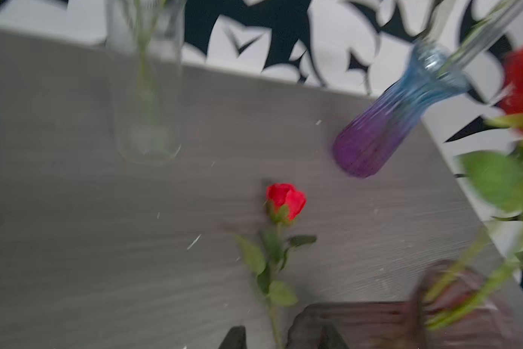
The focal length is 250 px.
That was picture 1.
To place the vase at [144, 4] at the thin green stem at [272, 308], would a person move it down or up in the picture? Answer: down
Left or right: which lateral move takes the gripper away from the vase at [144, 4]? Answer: right
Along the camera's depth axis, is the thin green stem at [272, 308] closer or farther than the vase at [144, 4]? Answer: farther
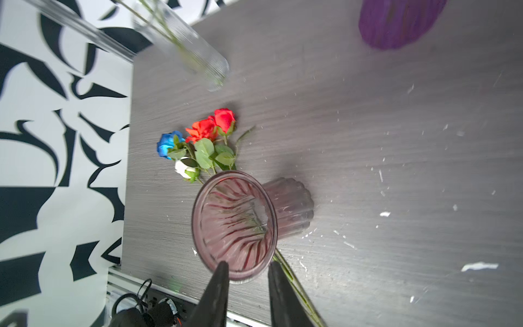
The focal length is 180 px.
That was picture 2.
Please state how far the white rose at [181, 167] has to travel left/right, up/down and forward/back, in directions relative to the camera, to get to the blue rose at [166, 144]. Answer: 1.7 inches left; 2.2 inches up; 0.7 inches forward
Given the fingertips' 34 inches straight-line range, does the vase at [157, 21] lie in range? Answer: yes
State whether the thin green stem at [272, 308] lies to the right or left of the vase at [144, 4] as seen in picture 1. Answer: right
